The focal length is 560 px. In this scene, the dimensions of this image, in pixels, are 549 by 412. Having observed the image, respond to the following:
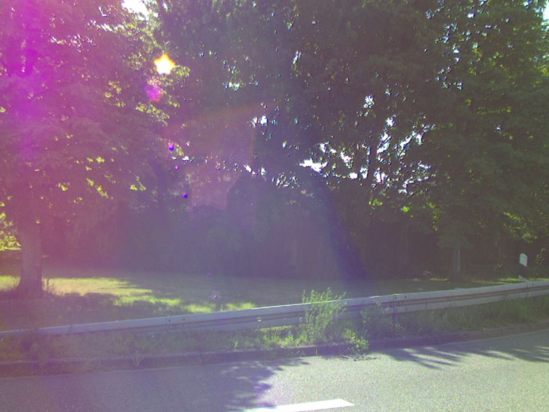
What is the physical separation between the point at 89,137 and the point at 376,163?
42.1 feet

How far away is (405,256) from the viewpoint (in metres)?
24.8

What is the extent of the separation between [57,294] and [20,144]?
122 inches

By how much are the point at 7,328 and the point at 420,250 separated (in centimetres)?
2033

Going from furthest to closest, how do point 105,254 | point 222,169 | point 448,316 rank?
point 105,254 > point 222,169 > point 448,316

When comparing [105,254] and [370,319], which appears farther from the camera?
[105,254]

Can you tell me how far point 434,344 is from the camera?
9.04 metres

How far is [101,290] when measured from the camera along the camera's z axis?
42.1ft

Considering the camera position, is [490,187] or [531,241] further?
[531,241]

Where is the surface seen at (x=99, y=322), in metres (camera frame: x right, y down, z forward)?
(-2.77, 1.77, 8.46)

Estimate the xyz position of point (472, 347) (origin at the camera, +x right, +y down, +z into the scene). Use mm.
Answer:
(2989, 2096, 8912)

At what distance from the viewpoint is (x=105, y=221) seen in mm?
22079

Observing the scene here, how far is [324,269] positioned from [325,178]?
4.40 m

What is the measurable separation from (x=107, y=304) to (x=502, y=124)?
50.9ft

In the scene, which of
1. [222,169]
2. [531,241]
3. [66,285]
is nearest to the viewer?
[66,285]

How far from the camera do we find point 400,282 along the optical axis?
17771 mm

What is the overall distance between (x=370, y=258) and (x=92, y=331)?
669 inches

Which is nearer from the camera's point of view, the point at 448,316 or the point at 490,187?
the point at 448,316

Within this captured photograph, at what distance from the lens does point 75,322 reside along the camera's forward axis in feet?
27.1

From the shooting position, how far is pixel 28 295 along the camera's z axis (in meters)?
10.9

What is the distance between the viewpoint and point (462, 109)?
60.1ft

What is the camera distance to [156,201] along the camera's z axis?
78.5 ft

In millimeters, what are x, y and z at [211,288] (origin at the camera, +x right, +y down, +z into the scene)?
(-1714, 2109, 14716)
